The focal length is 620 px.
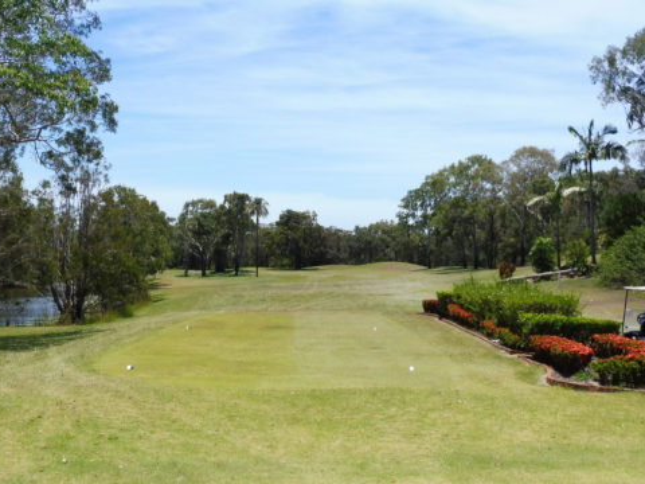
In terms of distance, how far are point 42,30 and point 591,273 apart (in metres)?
40.6

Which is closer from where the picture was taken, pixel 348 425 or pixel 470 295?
pixel 348 425

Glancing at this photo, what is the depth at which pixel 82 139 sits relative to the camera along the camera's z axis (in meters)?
22.8

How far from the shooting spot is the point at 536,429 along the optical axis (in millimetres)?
10073

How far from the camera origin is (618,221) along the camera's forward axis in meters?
50.0

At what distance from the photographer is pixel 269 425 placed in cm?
984

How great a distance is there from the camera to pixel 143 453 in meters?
8.34

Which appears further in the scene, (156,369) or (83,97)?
(83,97)

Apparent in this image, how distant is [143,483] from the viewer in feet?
23.9

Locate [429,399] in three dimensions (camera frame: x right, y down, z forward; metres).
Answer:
(2.01, 2.98, 11.70)

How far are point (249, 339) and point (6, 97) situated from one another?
1123 centimetres

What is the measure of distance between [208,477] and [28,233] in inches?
1286

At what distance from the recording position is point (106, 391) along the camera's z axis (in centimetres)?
1136

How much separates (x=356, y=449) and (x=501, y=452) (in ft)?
6.82

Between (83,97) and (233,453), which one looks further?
(83,97)

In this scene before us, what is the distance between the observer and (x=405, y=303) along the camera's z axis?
38423 millimetres

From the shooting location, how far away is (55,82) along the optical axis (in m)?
18.3

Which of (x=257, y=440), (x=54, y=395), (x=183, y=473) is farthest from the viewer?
(x=54, y=395)

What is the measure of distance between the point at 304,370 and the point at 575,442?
6.64 m

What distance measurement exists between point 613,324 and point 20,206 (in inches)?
1253

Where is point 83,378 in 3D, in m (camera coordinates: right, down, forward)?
(-4.94, 2.83, 12.58)

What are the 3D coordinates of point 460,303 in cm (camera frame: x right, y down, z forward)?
(608, 271, 2747)

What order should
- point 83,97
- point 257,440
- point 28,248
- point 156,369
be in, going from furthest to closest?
point 28,248 > point 83,97 > point 156,369 > point 257,440
